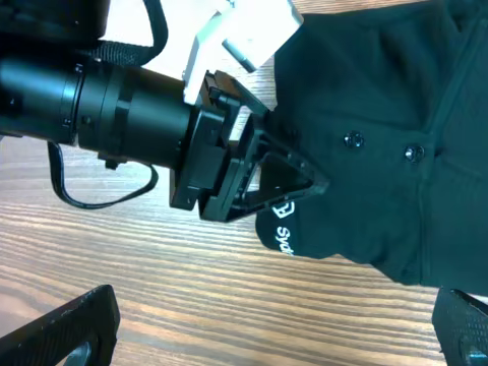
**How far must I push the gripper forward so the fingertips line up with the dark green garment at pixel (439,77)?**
188 mm

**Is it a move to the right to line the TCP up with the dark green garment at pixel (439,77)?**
Yes

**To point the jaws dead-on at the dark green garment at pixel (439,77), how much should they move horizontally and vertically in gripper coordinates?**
117 mm right, 40 mm up

